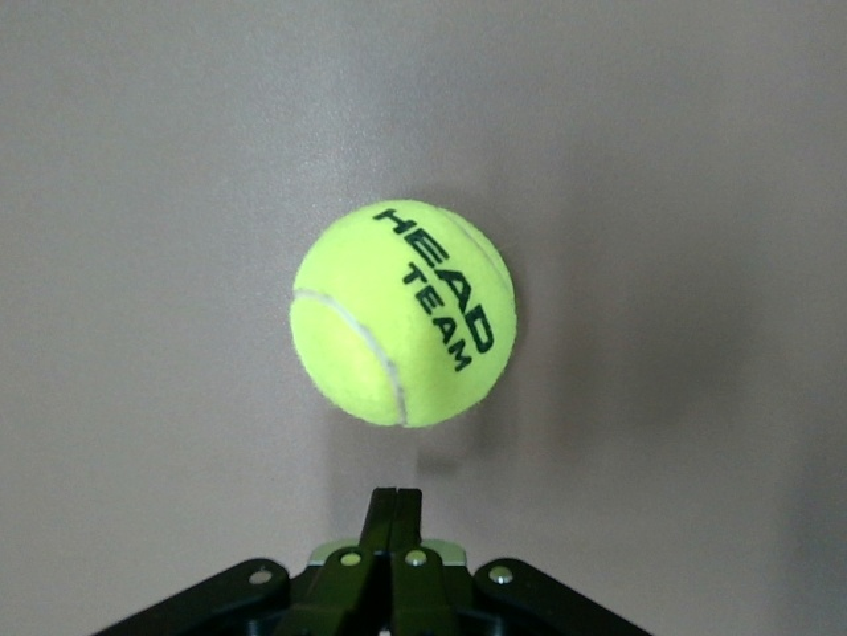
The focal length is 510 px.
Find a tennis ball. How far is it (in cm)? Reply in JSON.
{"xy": [404, 321], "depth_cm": 11.1}
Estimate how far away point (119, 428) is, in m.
0.188
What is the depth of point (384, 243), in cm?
11.6
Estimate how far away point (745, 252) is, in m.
0.166
